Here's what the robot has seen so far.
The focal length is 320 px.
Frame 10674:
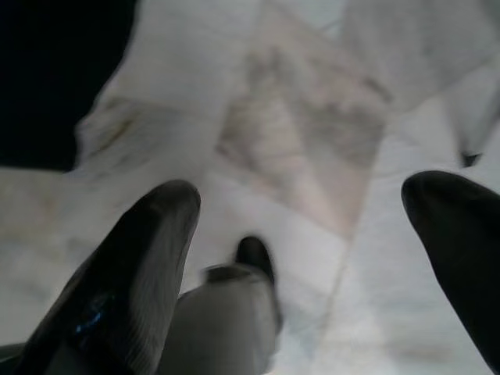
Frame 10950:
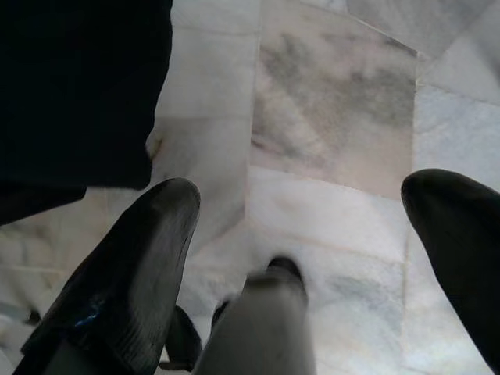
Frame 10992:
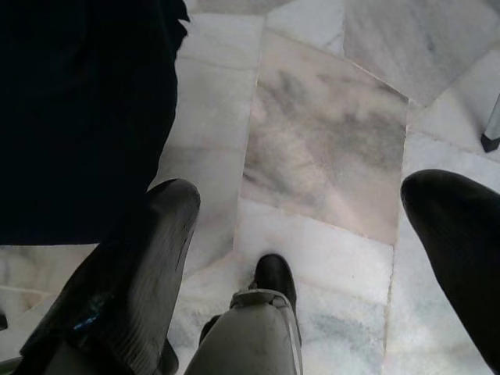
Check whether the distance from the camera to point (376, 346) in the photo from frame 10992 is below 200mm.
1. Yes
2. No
2
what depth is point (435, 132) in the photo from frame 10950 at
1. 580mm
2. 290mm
1
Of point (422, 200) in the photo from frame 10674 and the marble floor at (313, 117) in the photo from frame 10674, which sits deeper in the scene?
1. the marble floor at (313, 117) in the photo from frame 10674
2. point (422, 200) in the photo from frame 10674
1
